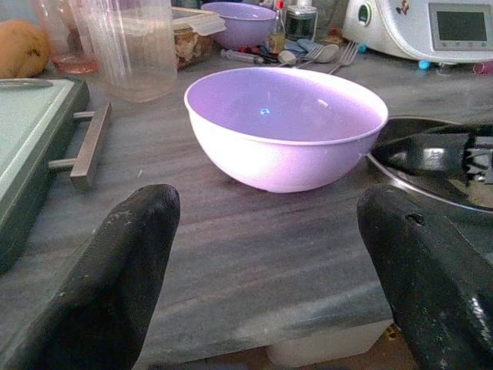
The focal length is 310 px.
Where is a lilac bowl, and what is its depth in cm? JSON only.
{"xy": [286, 123], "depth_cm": 27.4}
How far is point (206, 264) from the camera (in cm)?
17.3
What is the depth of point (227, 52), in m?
0.515
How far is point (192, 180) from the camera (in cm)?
23.6
